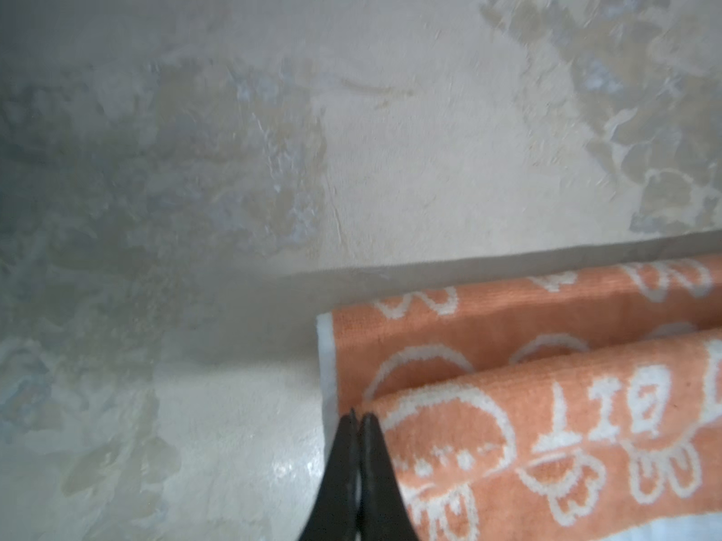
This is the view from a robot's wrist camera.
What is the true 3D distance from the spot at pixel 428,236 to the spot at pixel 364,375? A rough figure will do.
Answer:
Roughly 7 centimetres
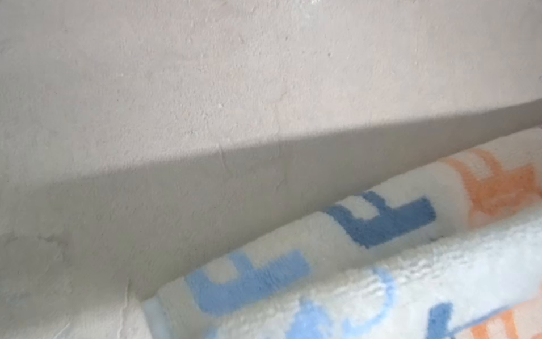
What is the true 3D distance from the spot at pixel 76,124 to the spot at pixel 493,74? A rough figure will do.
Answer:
Roughly 21 centimetres
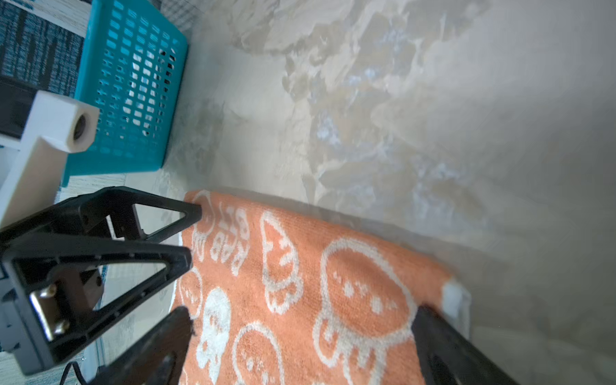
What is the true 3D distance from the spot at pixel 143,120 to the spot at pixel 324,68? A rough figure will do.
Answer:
Roughly 29 centimetres
